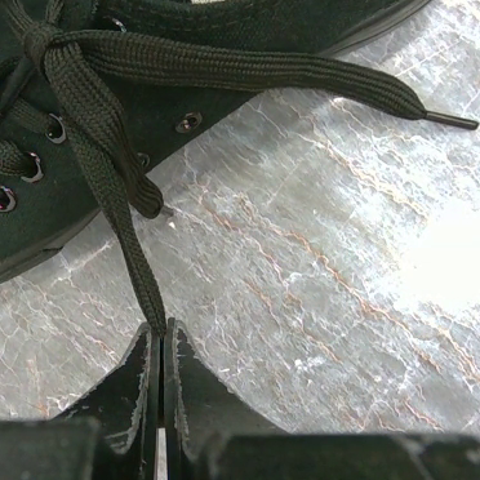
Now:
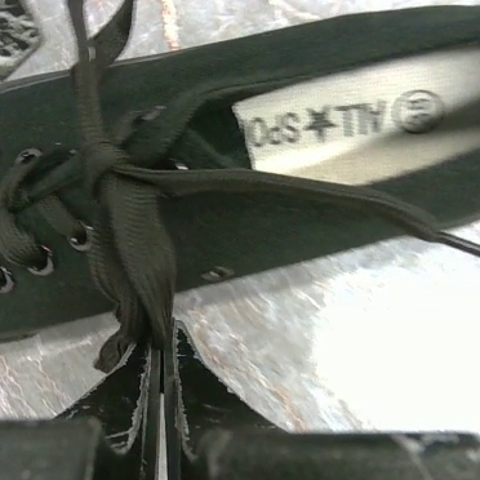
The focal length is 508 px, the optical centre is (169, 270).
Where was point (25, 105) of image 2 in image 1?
out of view
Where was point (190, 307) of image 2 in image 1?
[189, 182]
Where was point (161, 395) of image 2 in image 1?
on the gripper
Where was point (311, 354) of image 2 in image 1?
[314, 189]
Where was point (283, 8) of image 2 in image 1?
out of view
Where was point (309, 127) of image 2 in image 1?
out of view
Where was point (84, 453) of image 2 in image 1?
on the gripper
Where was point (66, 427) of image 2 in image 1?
on the gripper
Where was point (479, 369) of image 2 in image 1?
out of view
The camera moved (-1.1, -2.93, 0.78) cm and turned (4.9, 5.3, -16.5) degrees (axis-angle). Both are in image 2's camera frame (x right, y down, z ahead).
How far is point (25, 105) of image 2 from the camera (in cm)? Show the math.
Match in image 1: out of view, so can't triangulate
Estimated depth ≈ 16.0 cm
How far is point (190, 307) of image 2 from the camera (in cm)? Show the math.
Match in image 1: (189, 182)
Lens distortion: small
Without the rotation = (189, 182) rotated by (-4.9, -5.3, 16.5) degrees = (160, 228)
Disparity in y = 228 − 307 = -79 px
Pixels from centre = 228 − 270 = -42 px
Depth = (focal length × move down − pixels from centre × move ahead) / disparity = (508 × (-2.93) − (-42) × 0.78) / (-79) = (-1488.44 − (-32.76)) / (-79) = -1455.68 / (-79) = 18.4 cm
